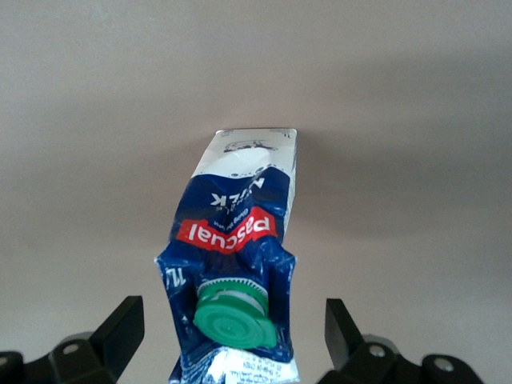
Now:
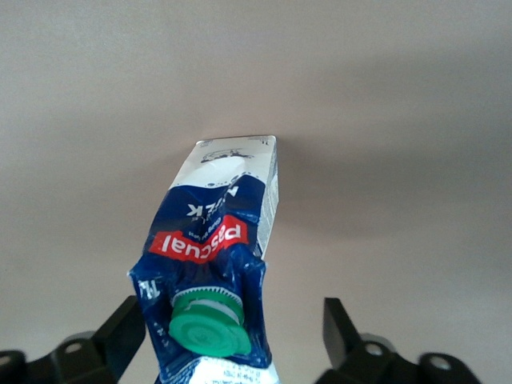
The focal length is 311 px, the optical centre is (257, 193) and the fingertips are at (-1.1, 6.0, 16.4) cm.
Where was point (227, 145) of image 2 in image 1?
[249, 136]
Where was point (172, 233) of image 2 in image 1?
[198, 221]
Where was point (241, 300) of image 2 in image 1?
[267, 293]
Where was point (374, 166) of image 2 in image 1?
[392, 165]
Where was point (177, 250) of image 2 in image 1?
[203, 239]
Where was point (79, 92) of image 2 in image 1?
[101, 74]
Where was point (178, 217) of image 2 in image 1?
[202, 205]
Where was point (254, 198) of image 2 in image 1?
[280, 190]
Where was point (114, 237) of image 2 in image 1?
[128, 223]
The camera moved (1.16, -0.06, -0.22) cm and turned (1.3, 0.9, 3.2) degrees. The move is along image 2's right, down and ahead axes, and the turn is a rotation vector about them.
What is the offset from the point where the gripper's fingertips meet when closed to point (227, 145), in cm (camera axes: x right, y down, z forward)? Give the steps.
In image 1: (249, 136)
Lens distortion: small
Without the rotation = (249, 136) rotated by (-1.3, -0.9, -3.2) degrees = (241, 144)
Parallax in x = 241 - 227 = 14 px
Pixels from centre = 241 - 257 = -16 px
Depth = (focal length × move right - pixels from centre × move ahead) / parallax = (311 × 1.16 - (-16) × (-0.22)) / 14 = (360.76 - 3.52) / 14 = 357.24 / 14 = 25.5 cm
Right of the camera = (x - centre x) × depth / focal length = (227 - 257) × 25.5 / 311 = -2.5 cm
Down from the camera = (y - centre y) × depth / focal length = (145 - 193) × 25.5 / 311 = -3.9 cm
From the fingertips = (right, down, depth) - fingertips = (-2.5, -3.9, 25.5) - (-1.1, 6.0, 16.4) = (-1.4, -9.9, 9.1) cm
Is that point where the fingertips would close? no
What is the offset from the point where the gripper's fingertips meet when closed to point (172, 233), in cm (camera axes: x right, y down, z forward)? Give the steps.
In image 1: (198, 221)
Lens distortion: small
Without the rotation = (198, 221) rotated by (-1.3, -0.9, -3.2) degrees = (195, 232)
Parallax in x = 195 - 172 = 23 px
Pixels from centre = 195 - 257 = -62 px
Depth = (focal length × move right - pixels from centre × move ahead) / parallax = (311 × 1.16 - (-62) × (-0.22)) / 23 = (360.76 - 13.64) / 23 = 347.12 / 23 = 15.1 cm
Right of the camera = (x - centre x) × depth / focal length = (172 - 257) × 15.1 / 311 = -4.1 cm
Down from the camera = (y - centre y) × depth / focal length = (233 - 193) × 15.1 / 311 = 1.9 cm
From the fingertips = (right, down, depth) - fingertips = (-4.1, 1.9, 15.1) - (-1.1, 6.0, 16.4) = (-3.0, -4.1, -1.3) cm
Is that point where the fingertips would close? no
